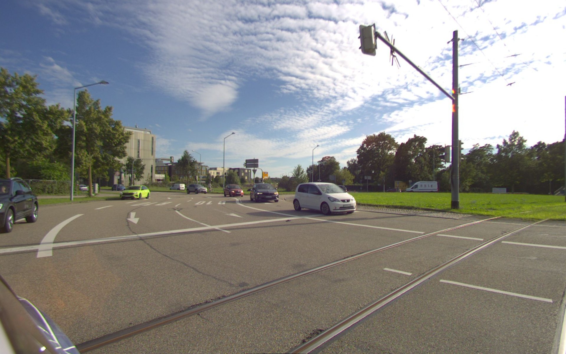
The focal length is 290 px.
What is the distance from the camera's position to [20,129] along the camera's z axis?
19148mm

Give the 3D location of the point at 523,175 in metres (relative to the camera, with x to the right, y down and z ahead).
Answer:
(47.39, -0.10, 57.03)

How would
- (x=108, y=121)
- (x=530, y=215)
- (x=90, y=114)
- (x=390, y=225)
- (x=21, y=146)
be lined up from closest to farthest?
(x=390, y=225)
(x=530, y=215)
(x=21, y=146)
(x=90, y=114)
(x=108, y=121)

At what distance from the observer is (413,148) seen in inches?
3122

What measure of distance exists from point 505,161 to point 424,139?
21582mm

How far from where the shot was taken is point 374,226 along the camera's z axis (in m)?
9.60

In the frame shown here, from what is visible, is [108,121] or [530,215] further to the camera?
[108,121]

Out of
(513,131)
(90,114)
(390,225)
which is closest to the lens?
(390,225)

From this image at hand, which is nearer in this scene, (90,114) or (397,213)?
(397,213)

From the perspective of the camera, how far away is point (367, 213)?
14.0m

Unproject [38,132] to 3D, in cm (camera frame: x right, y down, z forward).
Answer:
(-1590, -282, 1951)

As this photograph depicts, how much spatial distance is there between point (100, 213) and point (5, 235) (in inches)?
257

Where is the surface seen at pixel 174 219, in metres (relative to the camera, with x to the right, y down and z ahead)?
(-4.24, 1.72, 12.01)

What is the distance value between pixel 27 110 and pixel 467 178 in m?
74.5

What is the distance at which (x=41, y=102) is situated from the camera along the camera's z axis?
21.0 meters

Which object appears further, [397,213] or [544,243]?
[397,213]

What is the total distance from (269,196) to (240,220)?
11.0m

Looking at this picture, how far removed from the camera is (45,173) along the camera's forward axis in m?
39.3

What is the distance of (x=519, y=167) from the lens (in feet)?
187

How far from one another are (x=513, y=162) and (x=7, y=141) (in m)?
74.4

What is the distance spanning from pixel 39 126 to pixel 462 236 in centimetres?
2573

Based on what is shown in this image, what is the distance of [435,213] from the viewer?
13.3 meters

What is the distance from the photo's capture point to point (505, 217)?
38.8ft
